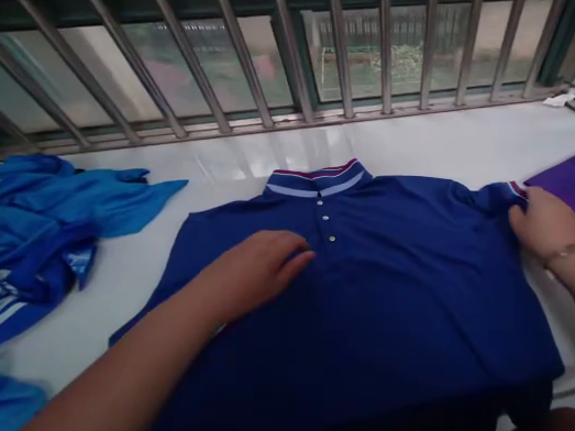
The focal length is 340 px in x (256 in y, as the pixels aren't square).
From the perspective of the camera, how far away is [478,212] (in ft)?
1.797

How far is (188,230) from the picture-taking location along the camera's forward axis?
67.3 centimetres

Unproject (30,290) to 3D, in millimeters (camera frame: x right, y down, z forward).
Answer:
(-319, 110, 617)

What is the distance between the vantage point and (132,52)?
0.660m

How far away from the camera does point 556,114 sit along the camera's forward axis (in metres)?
0.656

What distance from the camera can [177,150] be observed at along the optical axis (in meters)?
0.913

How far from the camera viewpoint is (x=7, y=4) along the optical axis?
1.915 ft

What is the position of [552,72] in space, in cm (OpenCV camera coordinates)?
(73.0, -49.8, 71.6)

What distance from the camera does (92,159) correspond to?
92.6cm

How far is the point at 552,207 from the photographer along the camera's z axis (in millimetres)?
397

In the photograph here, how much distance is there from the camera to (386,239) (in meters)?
0.561

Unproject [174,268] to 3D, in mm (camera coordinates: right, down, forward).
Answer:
(-153, 91, 620)

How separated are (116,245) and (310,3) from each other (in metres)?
0.675
